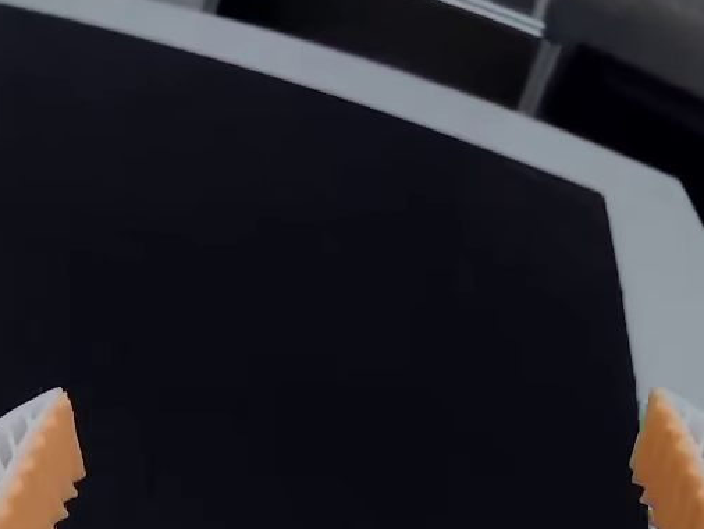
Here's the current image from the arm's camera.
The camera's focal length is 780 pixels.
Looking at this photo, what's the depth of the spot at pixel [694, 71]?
The z-distance from the camera to the spot at pixel [694, 71] is 146.6 in.
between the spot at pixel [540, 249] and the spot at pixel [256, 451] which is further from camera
Comparing the spot at pixel [256, 451] and the spot at pixel [540, 249], the more distant object is the spot at pixel [540, 249].
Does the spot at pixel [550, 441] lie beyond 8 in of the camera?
Yes
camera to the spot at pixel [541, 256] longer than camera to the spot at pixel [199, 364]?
Yes
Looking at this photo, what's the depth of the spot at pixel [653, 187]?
The z-distance from the camera to the spot at pixel [653, 187] is 39.7 in.
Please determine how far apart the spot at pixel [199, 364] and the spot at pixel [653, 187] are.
The real-world distance between the spot at pixel [199, 364] and the spot at pixel [653, 187] is approximately 31.6 in.
